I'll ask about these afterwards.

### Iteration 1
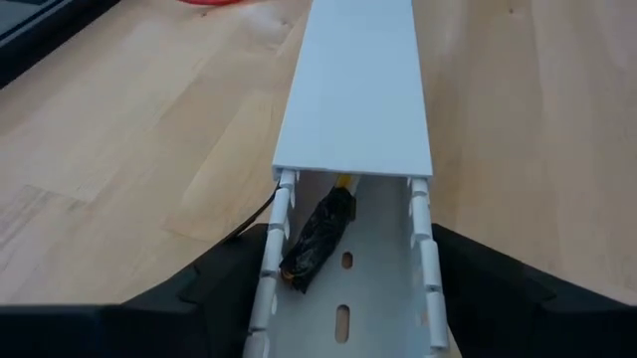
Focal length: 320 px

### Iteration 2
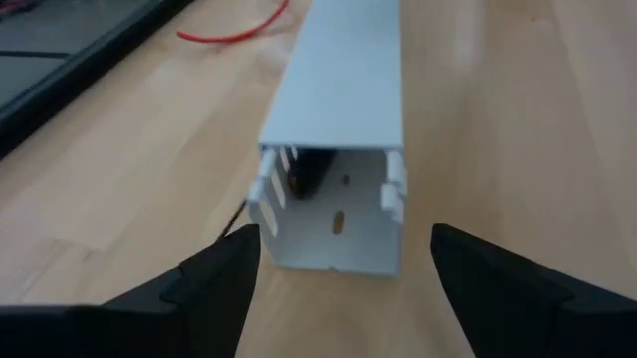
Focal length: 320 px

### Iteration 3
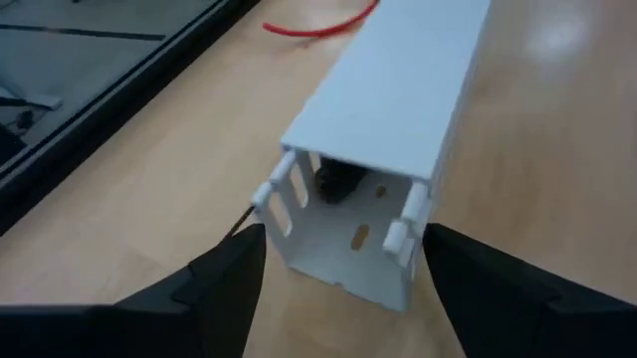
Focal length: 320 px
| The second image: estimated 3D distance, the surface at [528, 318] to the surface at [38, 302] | 0.19 m |

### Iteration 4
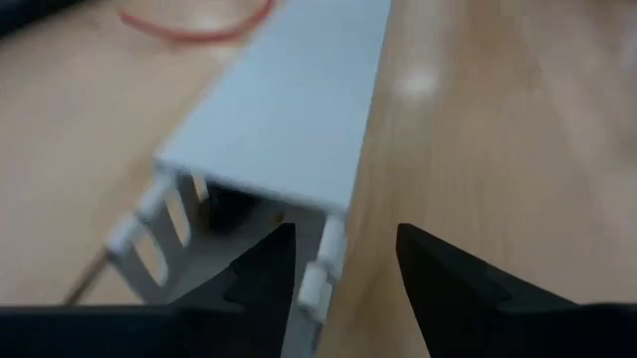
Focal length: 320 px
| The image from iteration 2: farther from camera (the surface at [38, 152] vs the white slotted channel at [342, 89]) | the surface at [38, 152] |
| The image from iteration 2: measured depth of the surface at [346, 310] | 0.12 m |
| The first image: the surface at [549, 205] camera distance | 0.15 m |
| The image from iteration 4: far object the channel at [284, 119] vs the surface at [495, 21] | the surface at [495, 21] |
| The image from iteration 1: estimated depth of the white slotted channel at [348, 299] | 0.12 m |
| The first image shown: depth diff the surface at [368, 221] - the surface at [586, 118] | -0.04 m |
